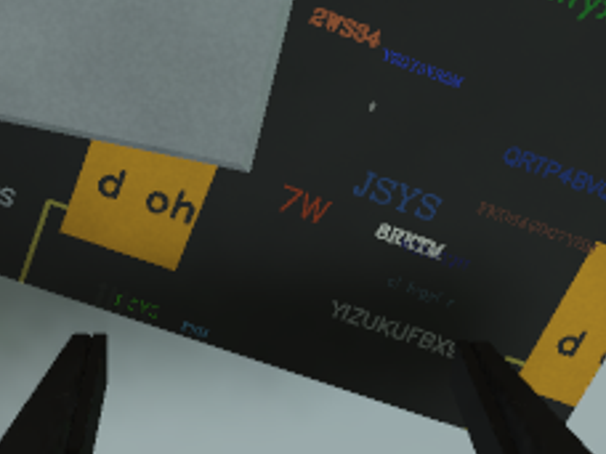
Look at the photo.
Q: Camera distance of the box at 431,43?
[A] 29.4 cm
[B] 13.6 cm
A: B
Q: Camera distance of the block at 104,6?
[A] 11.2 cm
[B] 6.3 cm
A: A
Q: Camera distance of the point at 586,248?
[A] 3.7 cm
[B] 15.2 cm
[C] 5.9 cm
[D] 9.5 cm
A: B
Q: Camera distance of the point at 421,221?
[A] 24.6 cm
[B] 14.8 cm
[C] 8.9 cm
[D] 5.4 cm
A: B
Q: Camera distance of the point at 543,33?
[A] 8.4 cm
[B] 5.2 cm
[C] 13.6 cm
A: C
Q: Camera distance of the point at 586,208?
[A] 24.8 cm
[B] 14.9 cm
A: B
